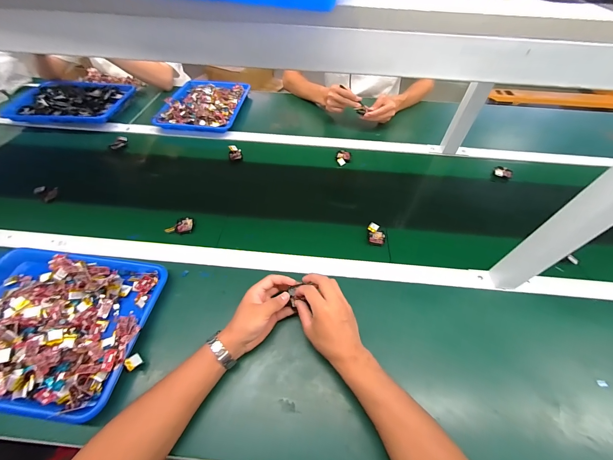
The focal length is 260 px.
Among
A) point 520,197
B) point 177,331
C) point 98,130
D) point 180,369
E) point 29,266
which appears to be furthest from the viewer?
point 98,130

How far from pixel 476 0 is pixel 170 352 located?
63.4 centimetres

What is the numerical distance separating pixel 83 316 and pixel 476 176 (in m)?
0.976

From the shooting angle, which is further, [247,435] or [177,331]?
[177,331]

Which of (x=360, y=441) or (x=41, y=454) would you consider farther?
(x=41, y=454)

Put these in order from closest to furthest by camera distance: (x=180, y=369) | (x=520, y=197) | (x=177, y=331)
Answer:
(x=180, y=369) < (x=177, y=331) < (x=520, y=197)

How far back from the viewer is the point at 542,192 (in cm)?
64.6

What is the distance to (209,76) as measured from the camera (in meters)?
1.927

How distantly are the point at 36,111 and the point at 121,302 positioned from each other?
73.7cm

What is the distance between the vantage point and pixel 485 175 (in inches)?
29.22

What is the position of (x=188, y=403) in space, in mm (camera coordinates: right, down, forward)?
(-161, 237, 357)

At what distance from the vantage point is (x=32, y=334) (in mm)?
404

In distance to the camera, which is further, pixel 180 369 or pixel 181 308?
pixel 181 308

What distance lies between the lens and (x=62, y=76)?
920 mm

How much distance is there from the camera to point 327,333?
37.5cm

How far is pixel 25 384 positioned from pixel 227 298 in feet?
0.999

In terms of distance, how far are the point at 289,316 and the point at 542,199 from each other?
68.1cm

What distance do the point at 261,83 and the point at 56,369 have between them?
2242mm

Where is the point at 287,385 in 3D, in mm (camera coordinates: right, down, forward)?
(-30, 243, 408)

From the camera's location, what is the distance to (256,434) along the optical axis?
1.233 ft

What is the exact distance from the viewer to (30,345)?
1.287 ft

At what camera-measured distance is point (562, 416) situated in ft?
1.291

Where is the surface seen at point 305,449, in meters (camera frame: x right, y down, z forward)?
(-0.001, 0.312, 0.372)
